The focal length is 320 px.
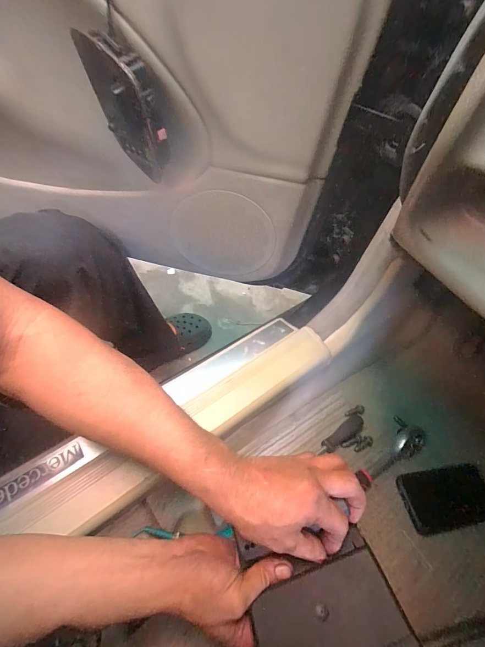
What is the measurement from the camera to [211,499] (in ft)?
0.906

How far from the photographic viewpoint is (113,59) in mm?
275

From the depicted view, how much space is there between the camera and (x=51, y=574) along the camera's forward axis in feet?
0.887

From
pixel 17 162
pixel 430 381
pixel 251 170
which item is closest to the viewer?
pixel 251 170

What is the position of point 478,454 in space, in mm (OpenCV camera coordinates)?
(408, 226, 544)

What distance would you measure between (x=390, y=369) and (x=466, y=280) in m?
0.419

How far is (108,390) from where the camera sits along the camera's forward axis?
0.905 ft

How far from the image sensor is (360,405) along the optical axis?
1.852 feet

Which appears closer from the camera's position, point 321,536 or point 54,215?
point 321,536

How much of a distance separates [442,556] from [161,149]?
2.132ft

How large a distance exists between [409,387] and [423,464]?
0.471 feet

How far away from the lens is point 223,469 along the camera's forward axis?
0.928 feet

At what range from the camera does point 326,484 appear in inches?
11.66

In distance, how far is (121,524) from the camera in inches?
14.56

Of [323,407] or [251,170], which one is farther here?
[323,407]

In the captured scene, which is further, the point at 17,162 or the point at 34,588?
the point at 17,162

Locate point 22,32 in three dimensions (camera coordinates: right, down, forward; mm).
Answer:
(-228, -302, 327)

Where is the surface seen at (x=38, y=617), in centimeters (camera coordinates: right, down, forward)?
(-16.4, 23.6, 25.3)

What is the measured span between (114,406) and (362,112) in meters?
0.396

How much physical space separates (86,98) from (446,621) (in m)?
0.773

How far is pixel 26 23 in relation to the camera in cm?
31.9

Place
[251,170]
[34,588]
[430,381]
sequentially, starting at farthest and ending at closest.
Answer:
[430,381]
[251,170]
[34,588]

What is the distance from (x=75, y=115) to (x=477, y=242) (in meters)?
0.460
